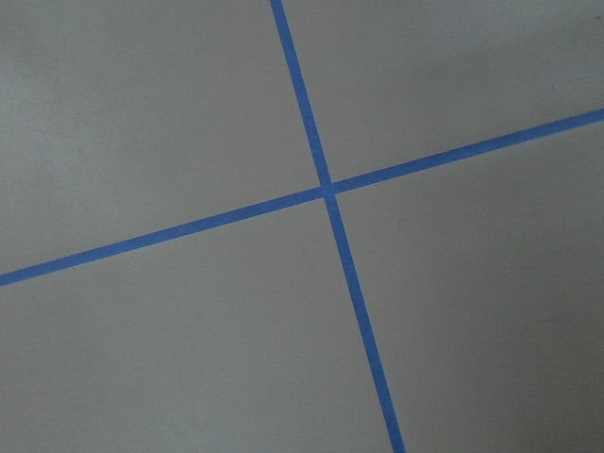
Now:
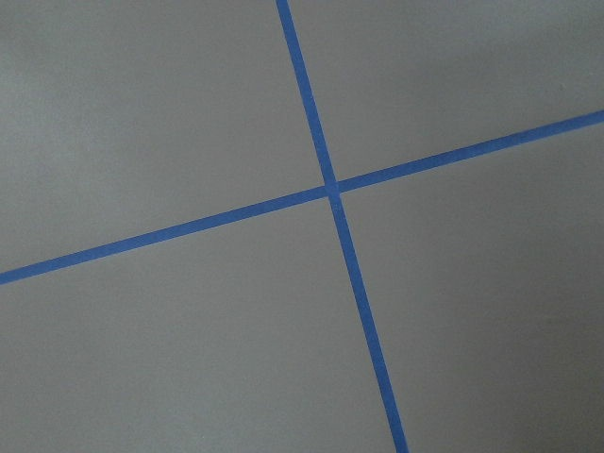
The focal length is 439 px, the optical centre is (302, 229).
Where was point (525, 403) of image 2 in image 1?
[520, 401]
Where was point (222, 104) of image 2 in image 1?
[219, 106]
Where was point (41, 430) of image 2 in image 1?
[39, 431]
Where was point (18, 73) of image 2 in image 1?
[17, 76]
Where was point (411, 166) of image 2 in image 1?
[405, 167]
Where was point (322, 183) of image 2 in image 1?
[318, 184]
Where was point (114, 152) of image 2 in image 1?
[112, 154]
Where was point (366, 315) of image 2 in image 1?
[362, 315]
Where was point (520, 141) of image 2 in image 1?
[514, 141]
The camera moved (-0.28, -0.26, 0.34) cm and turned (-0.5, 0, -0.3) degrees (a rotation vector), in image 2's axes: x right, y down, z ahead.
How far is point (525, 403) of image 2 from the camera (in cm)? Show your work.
Same point in image 1: (520, 401)
Lens distortion: small
Without the rotation = (520, 401) rotated by (0.5, 0, 0.3) degrees = (518, 398)
Shift in x = 518 − 525 = -7 px, too small to triangulate
Depth ≈ 35.8 cm
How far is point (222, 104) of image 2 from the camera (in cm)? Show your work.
Same point in image 1: (219, 106)
Lens distortion: small
Without the rotation = (219, 106) rotated by (0.5, 0, 0.3) degrees = (219, 101)
Shift in x = 219 − 222 = -3 px, too small to triangulate
Depth ≈ 38.3 cm
